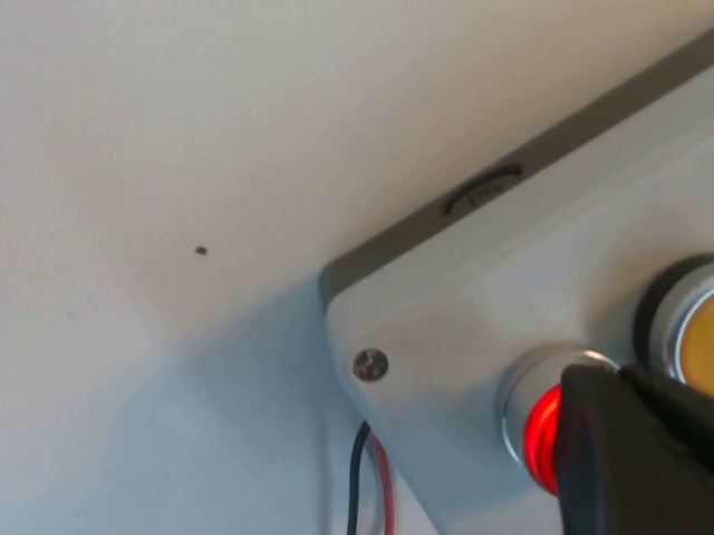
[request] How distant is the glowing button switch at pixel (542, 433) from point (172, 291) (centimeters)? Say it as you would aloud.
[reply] twelve centimetres
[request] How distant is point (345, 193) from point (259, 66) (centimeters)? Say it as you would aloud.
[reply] four centimetres
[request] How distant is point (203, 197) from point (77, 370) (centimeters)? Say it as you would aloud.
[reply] seven centimetres
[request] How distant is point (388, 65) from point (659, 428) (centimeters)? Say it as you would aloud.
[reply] fourteen centimetres
